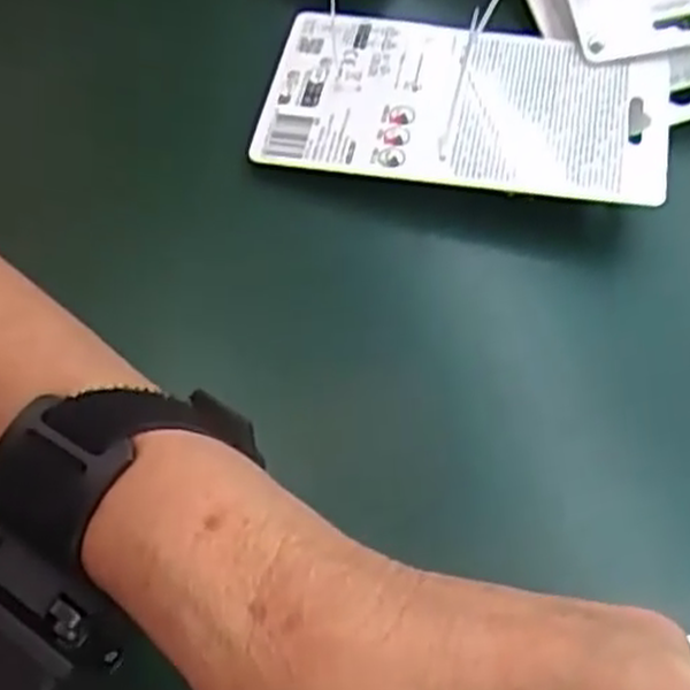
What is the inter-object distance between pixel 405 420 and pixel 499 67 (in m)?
0.197

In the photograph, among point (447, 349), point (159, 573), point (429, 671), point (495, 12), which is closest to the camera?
point (429, 671)

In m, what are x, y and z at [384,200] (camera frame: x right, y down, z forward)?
(0.018, -0.064, 0.408)

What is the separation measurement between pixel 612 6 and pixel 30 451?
32.1cm

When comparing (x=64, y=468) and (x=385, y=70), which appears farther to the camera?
(x=385, y=70)

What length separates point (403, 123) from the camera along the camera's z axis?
407 millimetres

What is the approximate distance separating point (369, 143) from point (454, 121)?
3.8 centimetres

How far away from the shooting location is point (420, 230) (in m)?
0.413

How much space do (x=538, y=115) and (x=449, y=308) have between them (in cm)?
10.2

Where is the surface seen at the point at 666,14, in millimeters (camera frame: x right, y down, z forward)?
(143, -147, 405)

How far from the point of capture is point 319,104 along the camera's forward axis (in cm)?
42.2

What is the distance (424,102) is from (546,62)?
0.059 m

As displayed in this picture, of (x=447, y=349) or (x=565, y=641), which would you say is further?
(x=447, y=349)

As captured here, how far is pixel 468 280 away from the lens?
0.429 meters

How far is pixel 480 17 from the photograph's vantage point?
0.400 m

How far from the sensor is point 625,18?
40.6 centimetres

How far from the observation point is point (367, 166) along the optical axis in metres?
0.402

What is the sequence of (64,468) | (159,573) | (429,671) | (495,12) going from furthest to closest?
(495,12), (64,468), (159,573), (429,671)

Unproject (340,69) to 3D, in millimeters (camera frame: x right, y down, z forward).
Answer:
(-1, -127, 429)

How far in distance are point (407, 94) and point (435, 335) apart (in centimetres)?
12.0

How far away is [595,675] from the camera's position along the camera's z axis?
171 millimetres

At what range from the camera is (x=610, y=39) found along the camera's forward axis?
406 millimetres

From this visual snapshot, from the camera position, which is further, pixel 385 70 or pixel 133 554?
pixel 385 70
